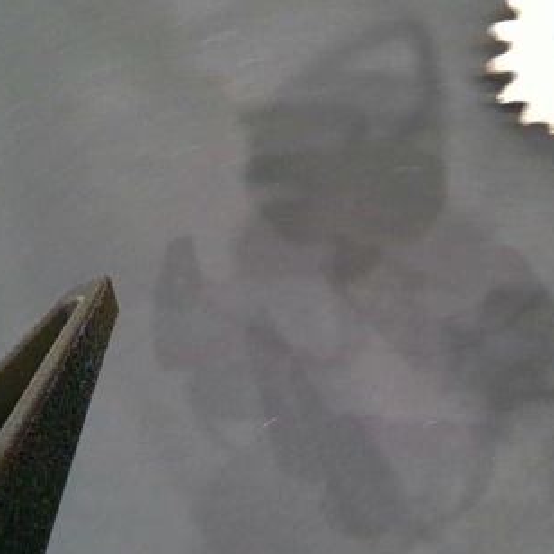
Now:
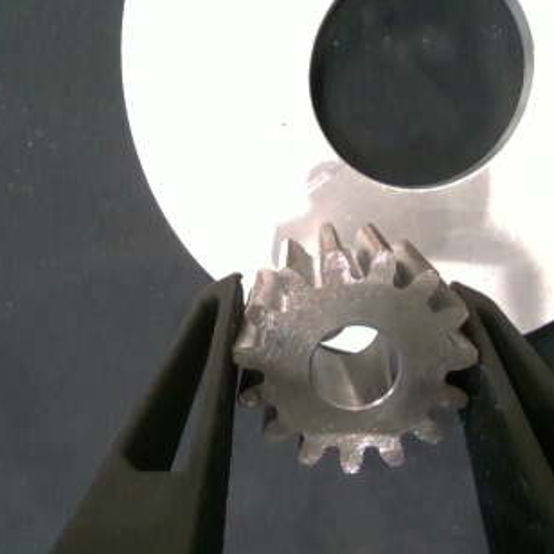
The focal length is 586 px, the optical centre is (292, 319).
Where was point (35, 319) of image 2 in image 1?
out of view
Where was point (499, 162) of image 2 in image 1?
out of view
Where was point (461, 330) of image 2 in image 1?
on the gripper
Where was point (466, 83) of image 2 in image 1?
out of view
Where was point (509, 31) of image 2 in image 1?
out of view
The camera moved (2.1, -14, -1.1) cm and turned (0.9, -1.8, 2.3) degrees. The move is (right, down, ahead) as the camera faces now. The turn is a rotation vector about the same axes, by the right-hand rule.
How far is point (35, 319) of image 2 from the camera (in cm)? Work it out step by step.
In image 1: out of view, so can't triangulate
Depth: about 16.3 cm
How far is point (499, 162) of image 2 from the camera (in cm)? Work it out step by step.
In image 1: out of view, so can't triangulate
Depth: about 14.2 cm
